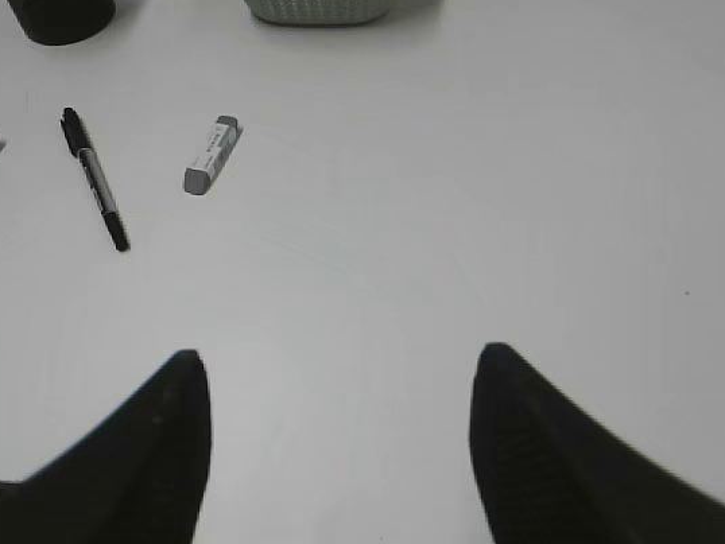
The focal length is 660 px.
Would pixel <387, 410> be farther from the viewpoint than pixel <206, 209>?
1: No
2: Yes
1
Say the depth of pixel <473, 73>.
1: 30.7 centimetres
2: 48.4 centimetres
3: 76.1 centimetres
2
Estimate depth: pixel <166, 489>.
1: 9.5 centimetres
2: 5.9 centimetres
1
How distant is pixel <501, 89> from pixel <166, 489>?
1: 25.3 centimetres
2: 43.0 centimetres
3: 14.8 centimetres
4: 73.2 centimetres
2
